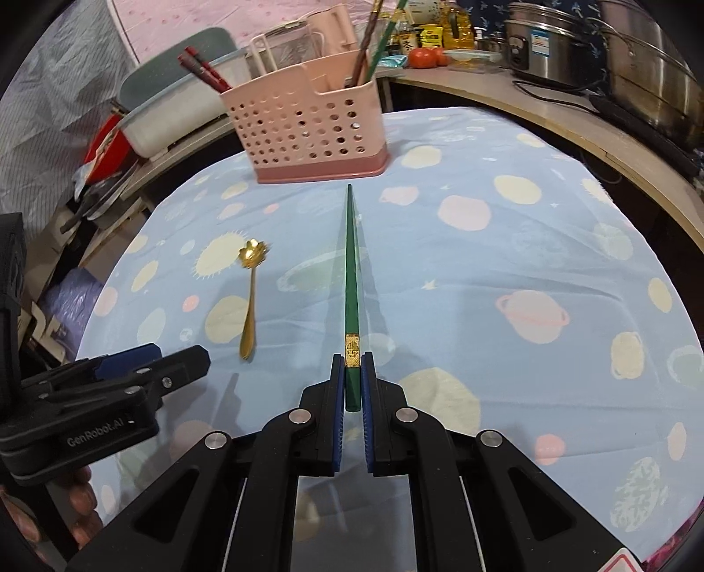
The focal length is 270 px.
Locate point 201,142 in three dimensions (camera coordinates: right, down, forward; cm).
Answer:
(-35.8, -36.0, 49.1)

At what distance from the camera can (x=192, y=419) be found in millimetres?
153

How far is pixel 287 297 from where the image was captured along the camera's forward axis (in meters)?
0.20

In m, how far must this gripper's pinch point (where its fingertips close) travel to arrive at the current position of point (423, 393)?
0.04

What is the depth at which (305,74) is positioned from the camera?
19.8cm

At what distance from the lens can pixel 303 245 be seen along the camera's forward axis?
23.3 centimetres

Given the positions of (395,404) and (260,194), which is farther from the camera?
(260,194)

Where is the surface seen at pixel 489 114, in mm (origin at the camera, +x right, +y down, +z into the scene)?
(249, -334, 373)

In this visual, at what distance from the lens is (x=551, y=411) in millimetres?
110

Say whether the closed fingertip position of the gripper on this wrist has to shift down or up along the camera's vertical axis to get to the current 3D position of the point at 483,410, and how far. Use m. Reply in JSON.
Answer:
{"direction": "down", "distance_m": 0.023}

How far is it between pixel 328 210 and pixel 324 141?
0.09 meters

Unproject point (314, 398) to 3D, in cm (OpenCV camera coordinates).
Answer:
(-1.3, 3.4, 8.7)

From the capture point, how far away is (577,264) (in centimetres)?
15.9

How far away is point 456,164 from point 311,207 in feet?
0.55

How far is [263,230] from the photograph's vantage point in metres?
0.26

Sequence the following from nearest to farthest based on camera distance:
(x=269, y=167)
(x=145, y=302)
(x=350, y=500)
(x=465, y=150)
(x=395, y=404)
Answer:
(x=395, y=404) → (x=350, y=500) → (x=145, y=302) → (x=465, y=150) → (x=269, y=167)

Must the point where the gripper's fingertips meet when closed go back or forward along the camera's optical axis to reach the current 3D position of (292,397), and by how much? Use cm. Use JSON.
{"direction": "forward", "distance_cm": 2.2}

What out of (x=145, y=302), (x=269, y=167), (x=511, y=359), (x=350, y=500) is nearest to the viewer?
(x=350, y=500)

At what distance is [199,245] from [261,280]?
132mm

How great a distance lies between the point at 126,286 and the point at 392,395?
387mm

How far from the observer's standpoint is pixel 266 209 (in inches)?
11.43

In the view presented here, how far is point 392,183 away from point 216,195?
272mm

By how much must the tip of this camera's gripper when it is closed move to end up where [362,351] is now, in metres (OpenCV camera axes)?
(0.004, -0.004, 0.031)

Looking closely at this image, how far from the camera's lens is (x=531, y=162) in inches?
9.95

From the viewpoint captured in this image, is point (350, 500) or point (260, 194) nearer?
point (350, 500)

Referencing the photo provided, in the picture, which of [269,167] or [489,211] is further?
[269,167]
